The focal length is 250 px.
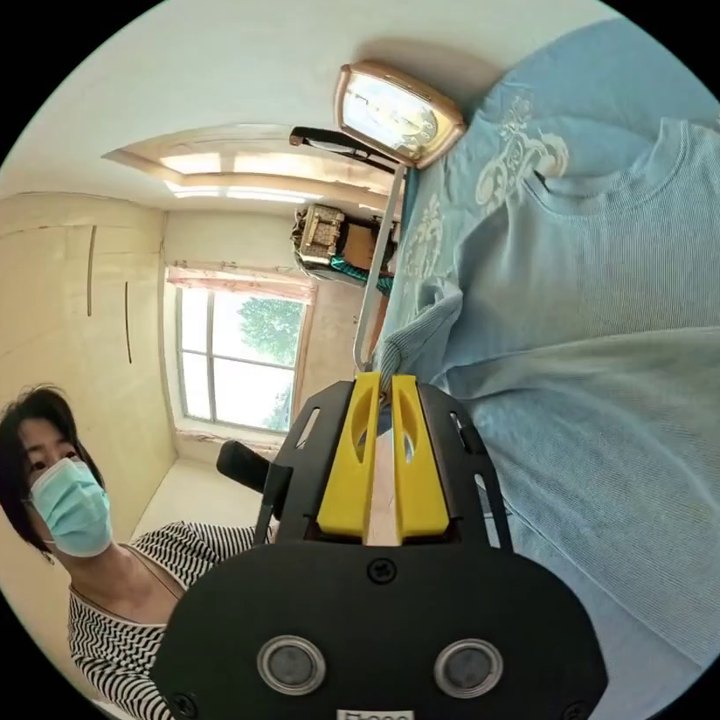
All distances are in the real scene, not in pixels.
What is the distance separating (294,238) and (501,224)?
270.5cm

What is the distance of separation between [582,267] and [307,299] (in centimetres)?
363.0

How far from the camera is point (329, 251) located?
249.0cm

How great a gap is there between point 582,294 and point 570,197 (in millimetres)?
147

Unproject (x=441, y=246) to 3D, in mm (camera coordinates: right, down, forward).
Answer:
(232, -338, 662)

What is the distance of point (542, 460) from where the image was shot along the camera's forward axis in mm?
228

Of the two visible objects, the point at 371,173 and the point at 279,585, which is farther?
the point at 371,173

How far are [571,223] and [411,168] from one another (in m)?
0.980

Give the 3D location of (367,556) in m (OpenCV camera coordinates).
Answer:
(0.001, 0.044, 0.044)

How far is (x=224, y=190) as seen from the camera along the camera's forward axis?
6.964ft

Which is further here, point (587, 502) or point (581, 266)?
point (581, 266)

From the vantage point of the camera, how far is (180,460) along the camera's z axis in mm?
4096

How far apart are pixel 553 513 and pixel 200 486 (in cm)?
522.1

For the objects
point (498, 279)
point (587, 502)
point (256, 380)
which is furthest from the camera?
point (256, 380)

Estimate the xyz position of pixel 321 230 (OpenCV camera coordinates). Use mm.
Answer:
(-435, -1385, 2447)

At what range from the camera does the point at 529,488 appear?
9.21 inches

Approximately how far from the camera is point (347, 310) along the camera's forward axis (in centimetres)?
373.9

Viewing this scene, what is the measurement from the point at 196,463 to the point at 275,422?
1.942 metres

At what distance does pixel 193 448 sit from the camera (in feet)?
13.951

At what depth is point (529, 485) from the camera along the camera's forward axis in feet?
0.767

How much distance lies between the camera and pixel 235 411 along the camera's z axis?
4.658m

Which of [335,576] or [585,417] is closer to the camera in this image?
[335,576]

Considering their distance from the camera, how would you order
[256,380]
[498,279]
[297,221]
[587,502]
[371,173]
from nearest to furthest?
[587,502] → [498,279] → [371,173] → [297,221] → [256,380]
